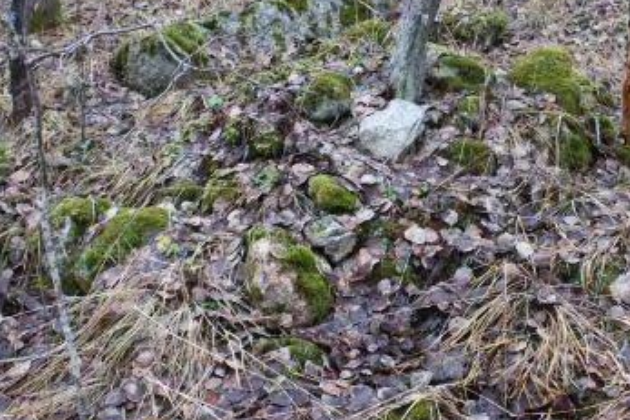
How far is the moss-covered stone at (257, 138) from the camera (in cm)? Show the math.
Edge pixels: (221, 139), (286, 138)
Physical size ~ 35.0 cm
Apparent size = sqrt((286 - 221)**2 + (139 - 138)**2) = 65 px
Focal length ~ 890 px
Distance = focal length * physical size / apparent size = 890 * 35.0 / 65 = 479.2 cm
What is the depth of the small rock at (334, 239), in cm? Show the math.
Edge pixels: (311, 220), (351, 254)
Physical size ~ 24.2 cm
Apparent size = sqrt((351 - 311)**2 + (254 - 220)**2) = 52 px
Distance = focal length * physical size / apparent size = 890 * 24.2 / 52 = 414.2 cm
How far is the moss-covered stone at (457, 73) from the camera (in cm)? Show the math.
Edge pixels: (427, 73), (488, 75)
Physical size ~ 36.2 cm
Apparent size = sqrt((488 - 427)**2 + (75 - 73)**2) = 61 px
Distance = focal length * physical size / apparent size = 890 * 36.2 / 61 = 528.2 cm
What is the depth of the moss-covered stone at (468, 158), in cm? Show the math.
Edge pixels: (446, 155), (495, 156)
Physical size ~ 26.4 cm
Apparent size = sqrt((495 - 446)**2 + (156 - 155)**2) = 49 px
Distance = focal length * physical size / apparent size = 890 * 26.4 / 49 = 479.5 cm
